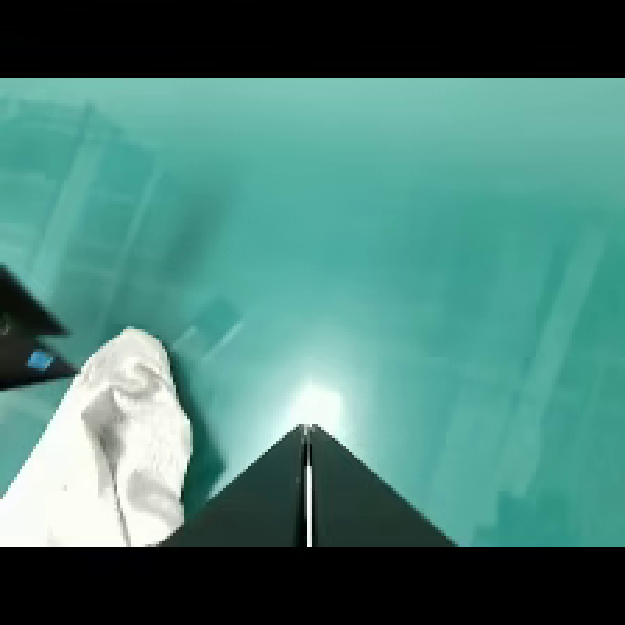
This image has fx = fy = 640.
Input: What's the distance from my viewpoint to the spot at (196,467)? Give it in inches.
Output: ~20.5 inches.
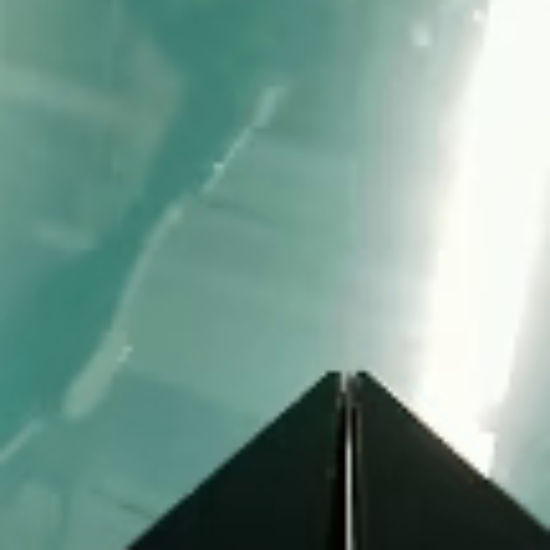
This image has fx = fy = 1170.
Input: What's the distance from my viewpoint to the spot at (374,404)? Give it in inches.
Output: ~6.1 inches.
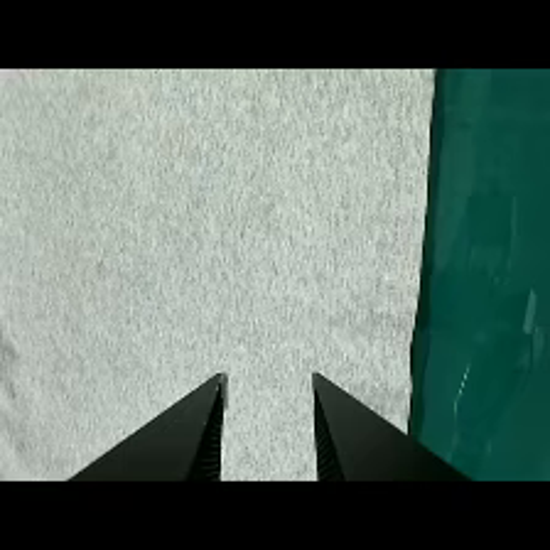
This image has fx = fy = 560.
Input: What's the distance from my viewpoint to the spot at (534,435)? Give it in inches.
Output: ~10.9 inches.
